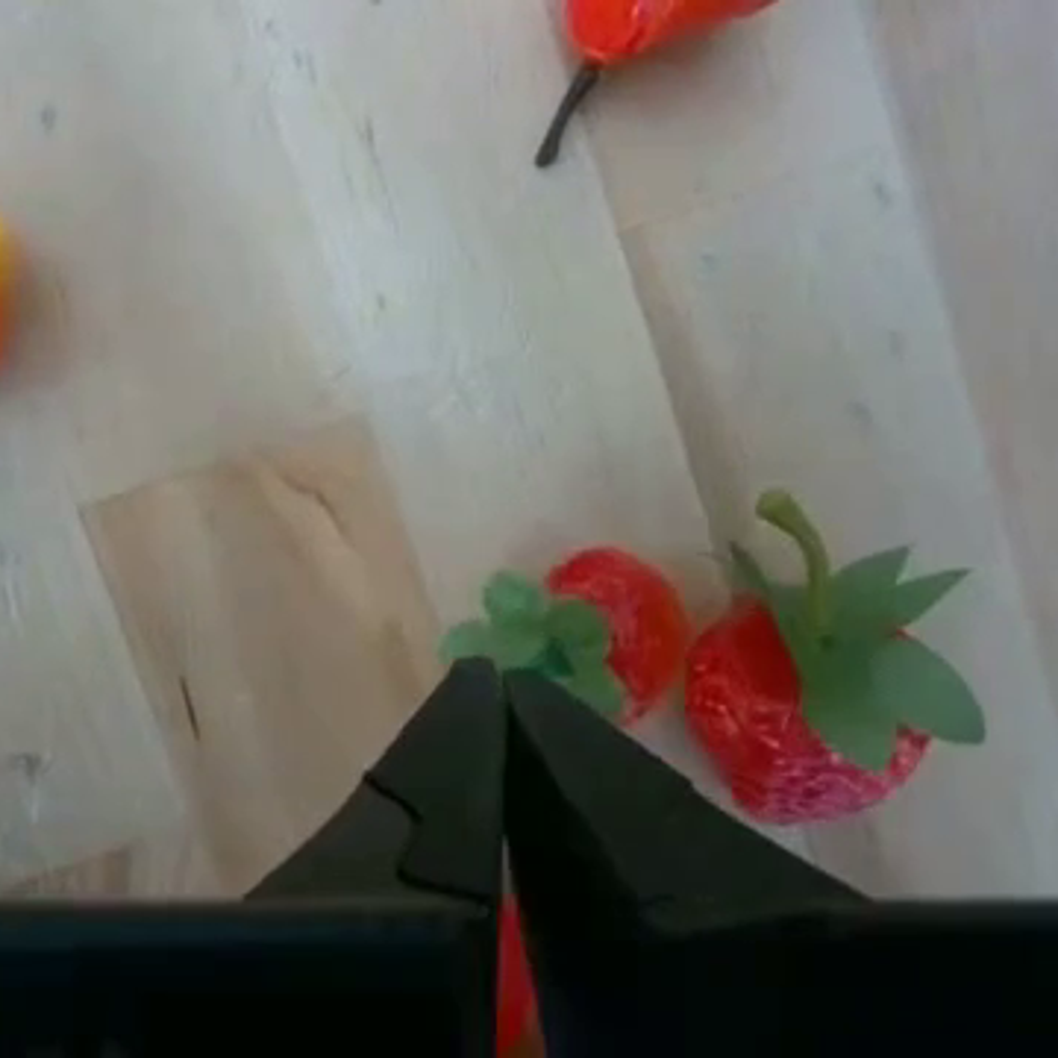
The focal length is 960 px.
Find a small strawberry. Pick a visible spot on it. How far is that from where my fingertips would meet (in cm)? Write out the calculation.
Where the fingertips would meet: at (499, 704), depth ≈ 11.0 cm
Small strawberry: at (824, 700), depth ≈ 12.0 cm
Forward = object depth - fingertip depth = 12.0 - 11.0 = 1.0 cm
Right of the fingertips ≈ 4.2 cm
Down from the fingertips ≈ 0.2 cm
Straight-line distance = sqrt(forward^2 + right^2 + down^2) = sqrt(1.0^2 + 4.2^2 + 0.2^2) = 4.3 cm
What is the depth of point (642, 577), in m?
0.132
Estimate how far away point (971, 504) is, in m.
0.149
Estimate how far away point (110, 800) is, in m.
0.137
